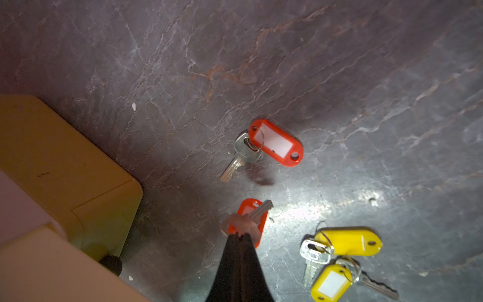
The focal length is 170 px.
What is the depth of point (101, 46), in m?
0.17
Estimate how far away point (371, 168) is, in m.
0.13
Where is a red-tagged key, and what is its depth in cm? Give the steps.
Position in the image: (282, 147)
Edge pixels: (250, 126), (301, 160)
Span in the image = sqrt((301 - 250)**2 + (160 - 126)**2) = 61 px
Real span ~ 4.9 cm
Distance from the camera = focal length * real span / span in the image = 170 * 4.9 / 61 = 13.7 cm
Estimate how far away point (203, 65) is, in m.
0.15
